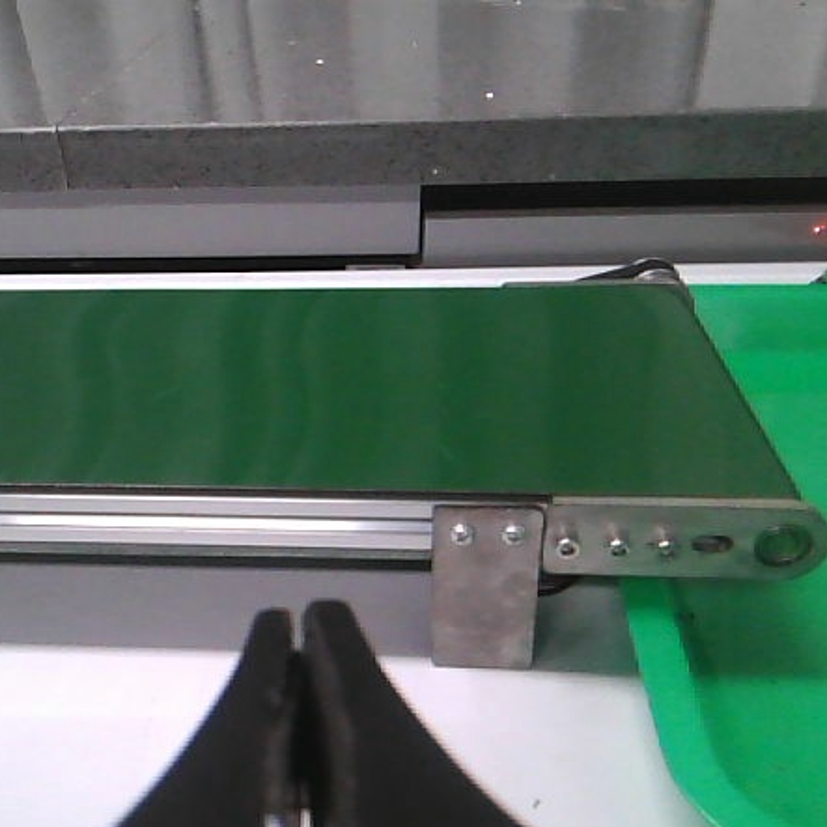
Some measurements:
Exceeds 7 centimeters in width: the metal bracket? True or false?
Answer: false
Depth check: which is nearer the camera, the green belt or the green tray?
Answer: the green tray
